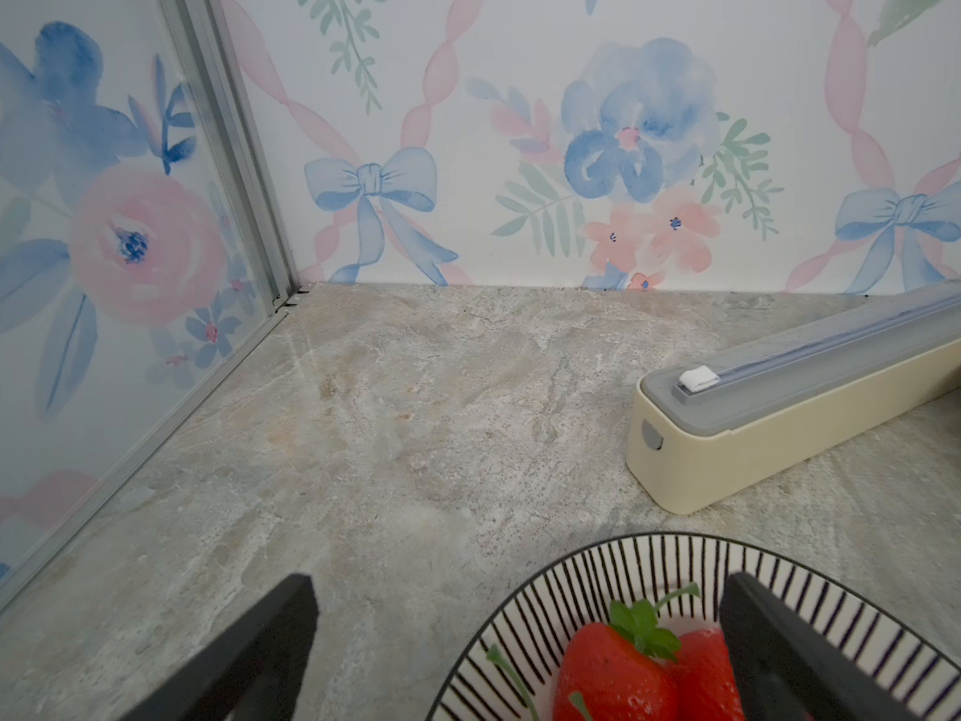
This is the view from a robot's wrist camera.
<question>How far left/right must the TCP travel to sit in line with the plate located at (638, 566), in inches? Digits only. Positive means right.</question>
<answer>2.0</answer>
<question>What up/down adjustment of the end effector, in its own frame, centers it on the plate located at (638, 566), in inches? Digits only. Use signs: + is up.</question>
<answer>-2.9</answer>
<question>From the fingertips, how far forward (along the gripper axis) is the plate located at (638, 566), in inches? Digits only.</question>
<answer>2.4</answer>
